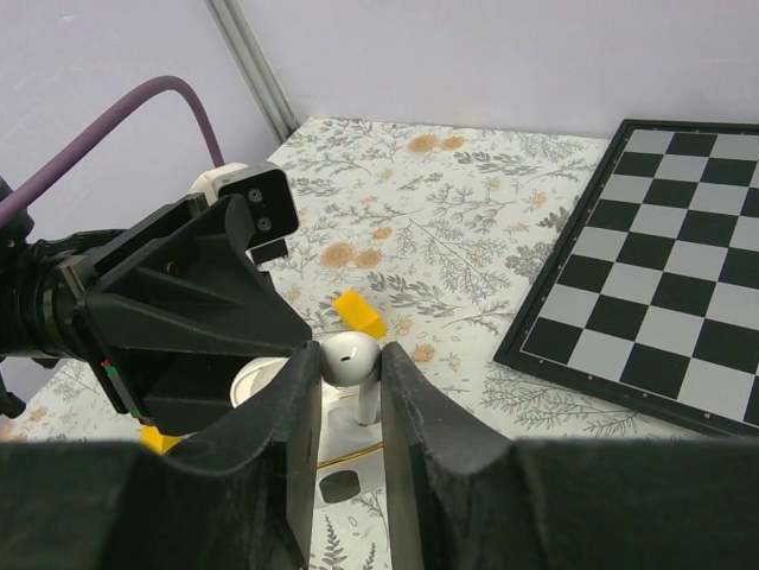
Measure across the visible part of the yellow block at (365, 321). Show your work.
Real span ≈ 5.4 cm
Opposite edges: (340, 297), (380, 336)
Apparent span = sqrt((380 - 340)^2 + (336 - 297)^2) = 56 px
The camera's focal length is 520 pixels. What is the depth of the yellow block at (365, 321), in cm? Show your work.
Distance from the camera = focal length * real span / apparent span = 520 * 5.4 / 56 = 50.1 cm
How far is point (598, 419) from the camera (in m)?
0.36
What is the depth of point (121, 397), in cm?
20.9
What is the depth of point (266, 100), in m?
0.80
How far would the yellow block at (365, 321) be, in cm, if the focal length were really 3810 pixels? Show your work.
Distance from the camera = focal length * real span / apparent span = 3810 * 5.4 / 56 = 367.4 cm
